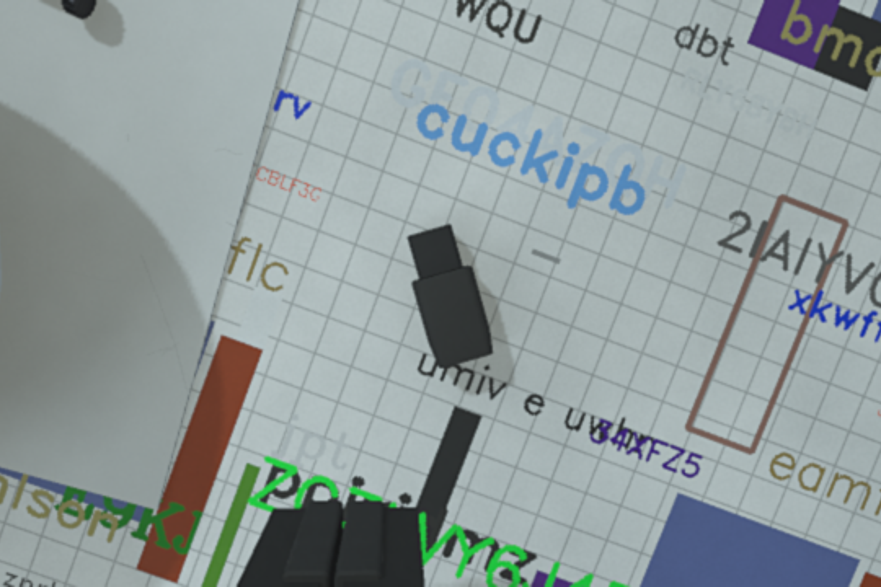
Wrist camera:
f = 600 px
Right now, the plug at pixel (449, 299) is 6.3cm from the gripper tips.
To be aimed dead at the point at (469, 2), I should move in my camera view up.
Aligning the TCP with the point at (469, 2) requires a shift to the right.
